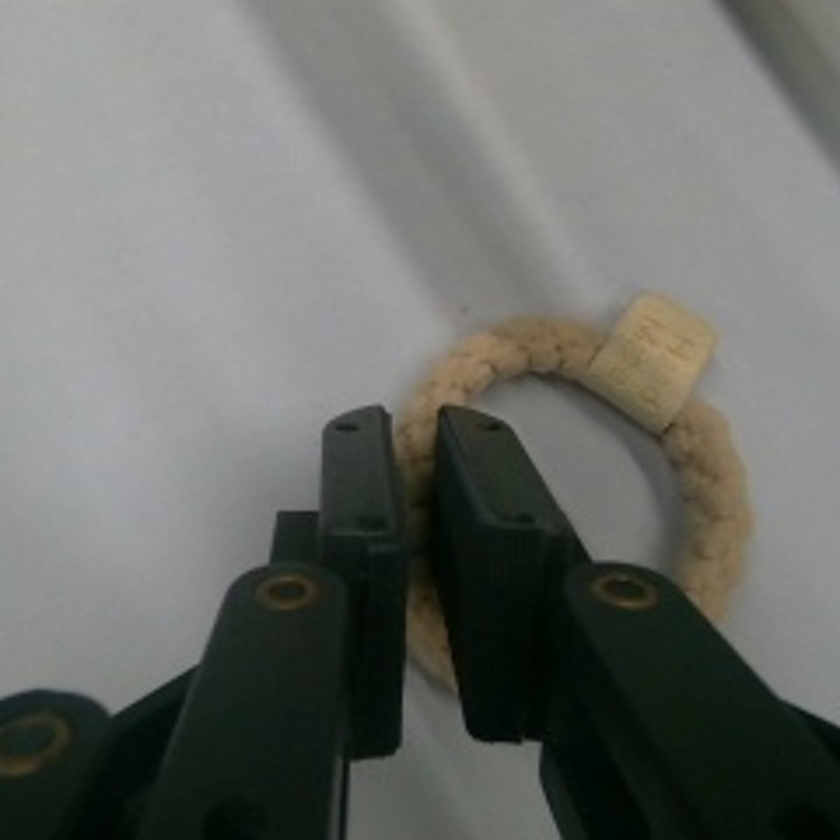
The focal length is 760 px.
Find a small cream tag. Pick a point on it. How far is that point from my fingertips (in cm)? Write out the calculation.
Where the fingertips would meet: pixel (408, 464), depth ≈ 11.2 cm
Small cream tag: pixel (652, 358), depth ≈ 10.8 cm
Forward = object depth − fingertip depth = 10.8 − 11.2 = -0.4 cm
Right of the fingertips ≈ 3.5 cm
Down from the fingertips ≈ -1.5 cm
Straight-line distance = √(forward² + right² + down²) = √((-0.4)² + 3.5² + (-1.5)²) = 3.8 cm
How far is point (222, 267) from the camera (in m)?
0.114
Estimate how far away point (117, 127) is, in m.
0.118
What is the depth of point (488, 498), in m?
0.075
